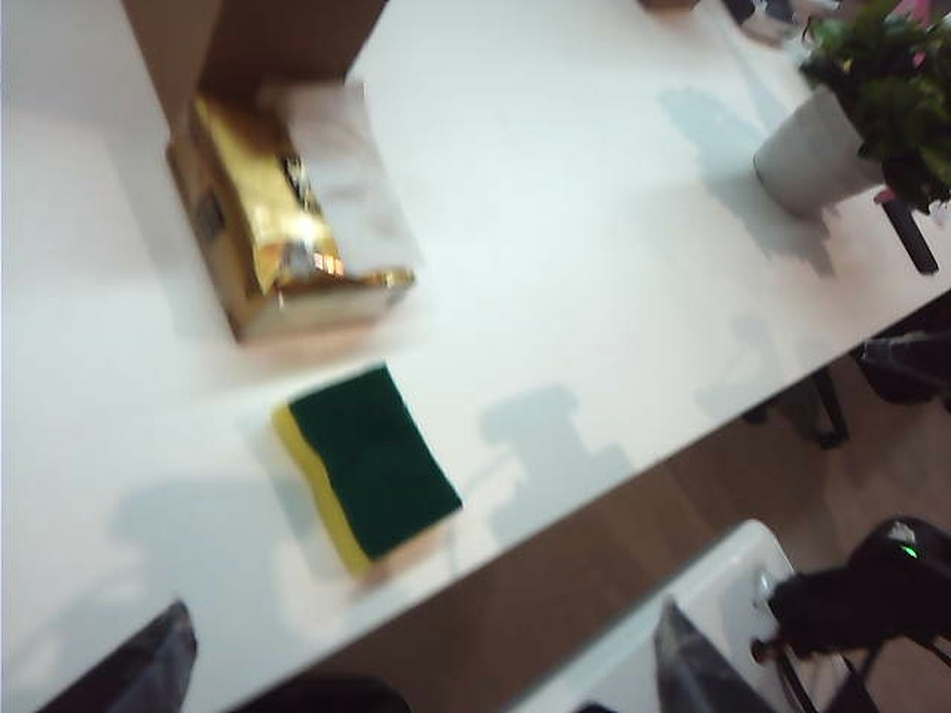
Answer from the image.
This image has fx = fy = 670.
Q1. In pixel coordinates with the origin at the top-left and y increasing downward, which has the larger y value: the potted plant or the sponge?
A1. the sponge

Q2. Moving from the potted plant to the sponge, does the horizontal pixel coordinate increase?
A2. no

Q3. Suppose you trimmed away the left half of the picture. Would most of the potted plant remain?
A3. yes

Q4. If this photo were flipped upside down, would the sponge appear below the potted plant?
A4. no

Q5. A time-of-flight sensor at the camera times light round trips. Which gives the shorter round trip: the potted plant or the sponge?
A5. the sponge

